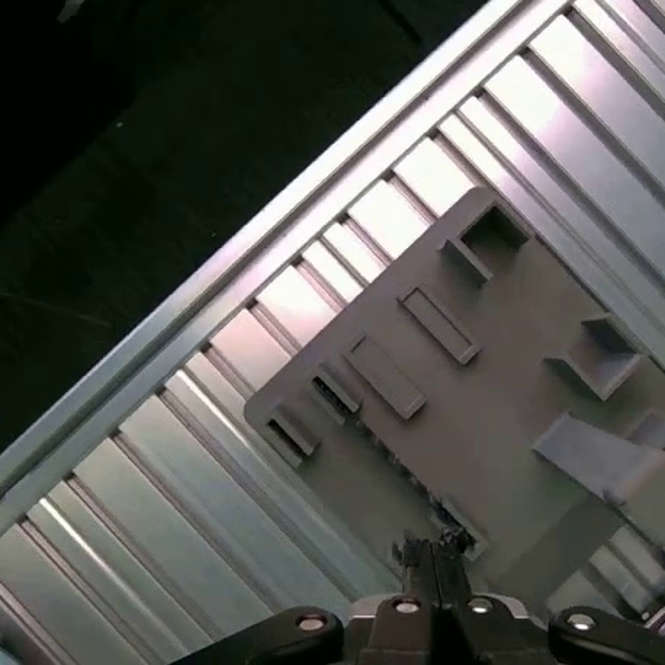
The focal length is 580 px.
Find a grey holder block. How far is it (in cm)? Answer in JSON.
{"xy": [632, 476], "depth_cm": 22.2}
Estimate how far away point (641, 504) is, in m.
0.218
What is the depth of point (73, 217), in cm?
114.9
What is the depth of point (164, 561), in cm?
35.8
